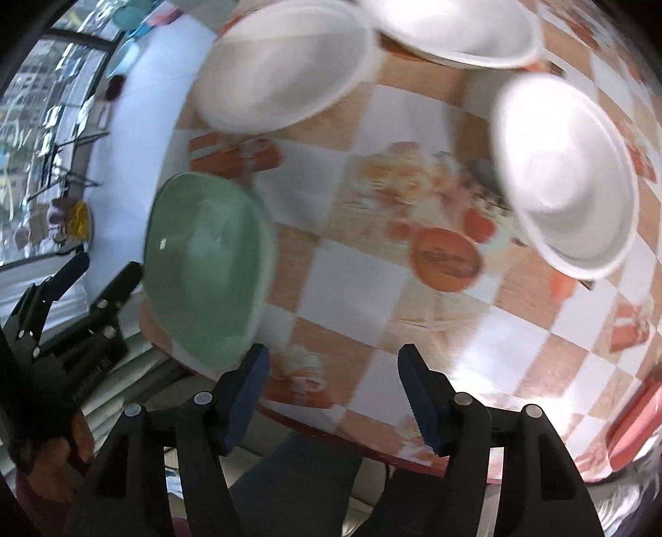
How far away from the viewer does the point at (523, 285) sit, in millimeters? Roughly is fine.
166 mm
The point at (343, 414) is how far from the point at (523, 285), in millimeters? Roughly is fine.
203 mm
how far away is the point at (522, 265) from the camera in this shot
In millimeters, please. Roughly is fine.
163 mm
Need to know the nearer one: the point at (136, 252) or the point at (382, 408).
the point at (382, 408)
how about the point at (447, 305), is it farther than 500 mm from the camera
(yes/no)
no
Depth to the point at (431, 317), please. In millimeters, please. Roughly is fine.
191 mm
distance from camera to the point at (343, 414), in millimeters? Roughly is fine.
228 mm
